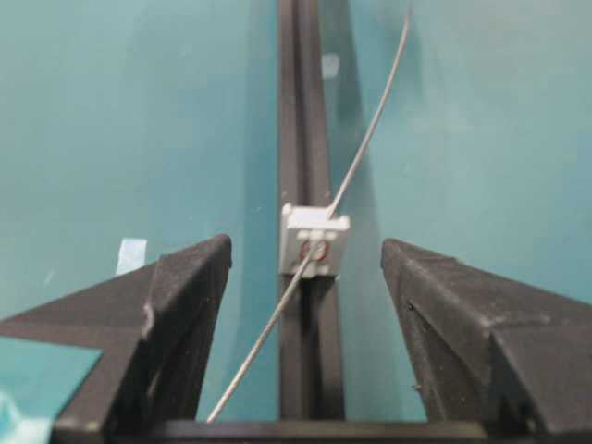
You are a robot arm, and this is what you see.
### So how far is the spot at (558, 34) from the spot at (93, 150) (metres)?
0.289

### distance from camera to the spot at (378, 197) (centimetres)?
28.1

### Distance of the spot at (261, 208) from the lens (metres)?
0.269

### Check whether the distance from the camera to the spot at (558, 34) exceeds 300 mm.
yep

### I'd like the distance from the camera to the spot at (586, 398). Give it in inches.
2.8

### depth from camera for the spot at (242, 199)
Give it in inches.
10.7

